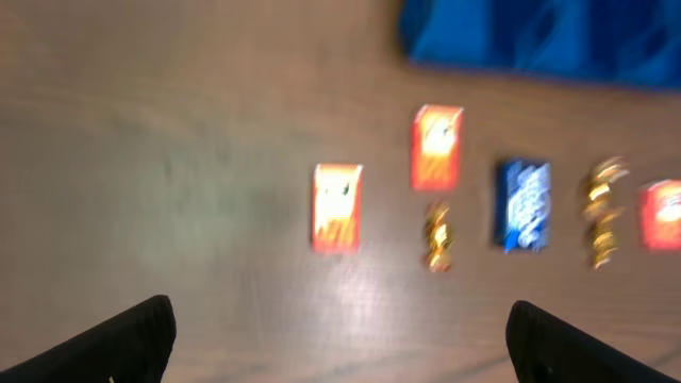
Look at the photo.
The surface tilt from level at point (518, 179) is 4°.
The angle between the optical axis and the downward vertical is 12°.
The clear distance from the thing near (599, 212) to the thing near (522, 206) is 0.04 meters.
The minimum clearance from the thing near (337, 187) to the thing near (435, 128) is 0.05 meters.
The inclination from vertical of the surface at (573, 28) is 88°.
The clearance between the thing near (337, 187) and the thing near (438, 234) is 0.06 meters.
